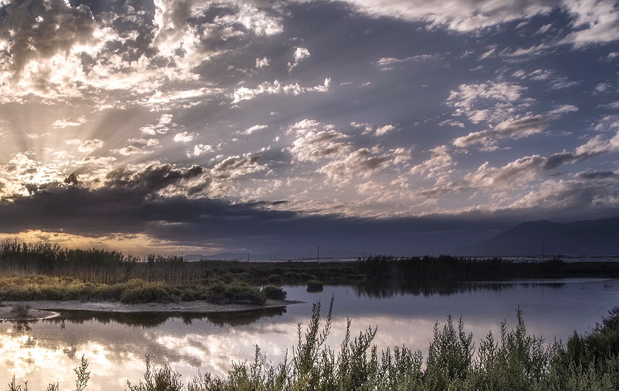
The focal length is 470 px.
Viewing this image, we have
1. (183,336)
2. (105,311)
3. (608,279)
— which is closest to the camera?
(183,336)

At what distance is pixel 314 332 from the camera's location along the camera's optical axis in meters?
4.62

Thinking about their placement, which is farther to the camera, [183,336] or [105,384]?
[183,336]

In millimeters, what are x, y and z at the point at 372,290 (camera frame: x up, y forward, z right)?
(-5778, 28100, 3493)

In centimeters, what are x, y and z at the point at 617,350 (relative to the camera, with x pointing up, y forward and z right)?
(-237, 761, 446)

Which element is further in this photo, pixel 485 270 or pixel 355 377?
pixel 485 270

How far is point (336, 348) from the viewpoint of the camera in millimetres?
10203

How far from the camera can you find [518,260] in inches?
2911

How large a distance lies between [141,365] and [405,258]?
36.8m

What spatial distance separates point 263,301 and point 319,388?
15431mm

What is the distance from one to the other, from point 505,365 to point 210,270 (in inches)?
1375

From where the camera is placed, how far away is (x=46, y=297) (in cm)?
1854

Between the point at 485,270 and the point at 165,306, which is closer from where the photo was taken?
the point at 165,306

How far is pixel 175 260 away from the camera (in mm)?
29389

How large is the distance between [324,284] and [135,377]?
28719 millimetres

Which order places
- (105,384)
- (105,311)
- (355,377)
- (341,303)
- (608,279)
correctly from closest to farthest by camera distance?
(355,377), (105,384), (105,311), (341,303), (608,279)

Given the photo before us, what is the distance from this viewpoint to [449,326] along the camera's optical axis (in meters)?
6.49

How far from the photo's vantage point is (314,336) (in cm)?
465

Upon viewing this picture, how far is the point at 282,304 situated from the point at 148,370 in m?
15.8

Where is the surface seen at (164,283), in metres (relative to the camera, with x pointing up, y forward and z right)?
(-4.53, 22.55, -7.39)

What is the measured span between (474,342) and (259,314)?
745cm

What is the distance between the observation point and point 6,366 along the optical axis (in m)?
6.92

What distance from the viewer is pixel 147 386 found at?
15.1 feet
